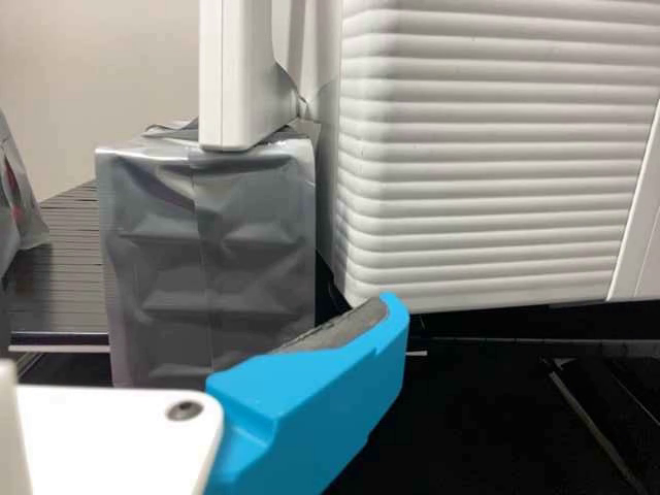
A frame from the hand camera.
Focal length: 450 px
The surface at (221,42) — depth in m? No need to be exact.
0.17m from the camera.
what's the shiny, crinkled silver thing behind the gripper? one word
pouch
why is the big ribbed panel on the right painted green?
it isn't green, the ribbed panel is white.
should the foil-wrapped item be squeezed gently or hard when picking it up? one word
gently
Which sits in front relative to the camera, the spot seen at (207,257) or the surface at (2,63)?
The spot seen at (207,257) is in front.
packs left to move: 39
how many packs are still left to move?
there are 39 packs left to move.
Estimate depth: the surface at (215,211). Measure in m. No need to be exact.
0.19m, roughly.
